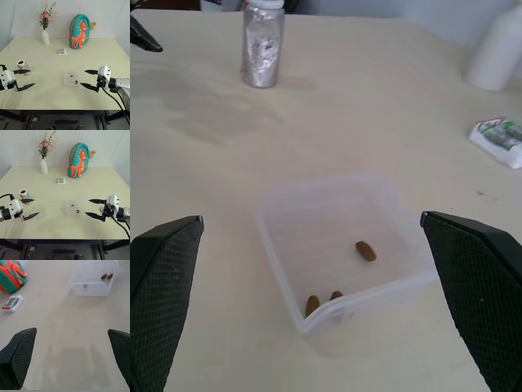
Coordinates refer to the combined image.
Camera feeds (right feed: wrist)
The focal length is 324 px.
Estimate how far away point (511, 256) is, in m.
0.067
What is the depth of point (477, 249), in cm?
7.4
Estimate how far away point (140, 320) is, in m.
0.061
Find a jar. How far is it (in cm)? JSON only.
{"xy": [261, 45], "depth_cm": 43.4}
